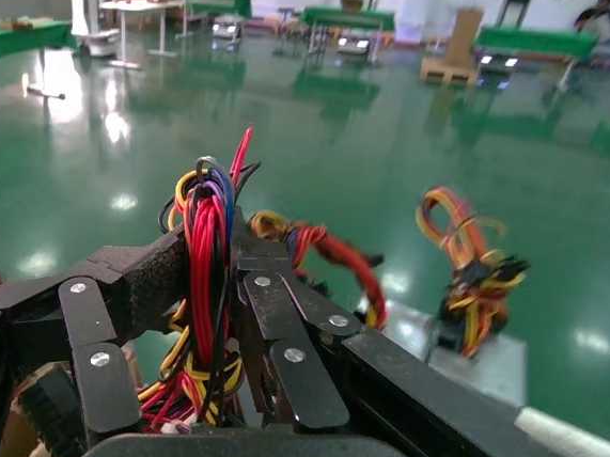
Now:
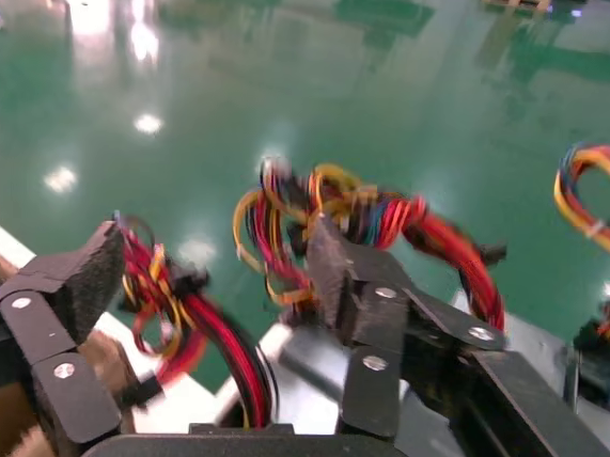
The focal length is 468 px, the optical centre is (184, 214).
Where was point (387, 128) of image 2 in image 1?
[347, 193]
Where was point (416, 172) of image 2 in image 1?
[376, 230]
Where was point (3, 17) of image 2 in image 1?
out of view
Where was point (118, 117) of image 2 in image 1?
[95, 197]
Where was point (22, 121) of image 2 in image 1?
[7, 205]
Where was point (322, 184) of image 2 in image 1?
[261, 222]
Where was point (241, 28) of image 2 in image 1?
[208, 110]
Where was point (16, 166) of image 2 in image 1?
[3, 247]
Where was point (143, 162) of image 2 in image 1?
[124, 237]
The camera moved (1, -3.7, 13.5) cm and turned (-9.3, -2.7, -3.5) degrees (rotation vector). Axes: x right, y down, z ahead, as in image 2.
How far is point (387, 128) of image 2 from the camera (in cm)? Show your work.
Match in image 1: (347, 193)
Lens distortion: small
With the camera's turn undone = (347, 193) rotated by (9.3, 2.7, 3.5) degrees = (379, 126)
Shift in x = 379 - 387 = -8 px, too small to triangulate
Estimated depth ≈ 259.4 cm
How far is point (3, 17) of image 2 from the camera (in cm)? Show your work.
Match in image 1: out of view, so can't triangulate
Estimated depth ≈ 354.1 cm
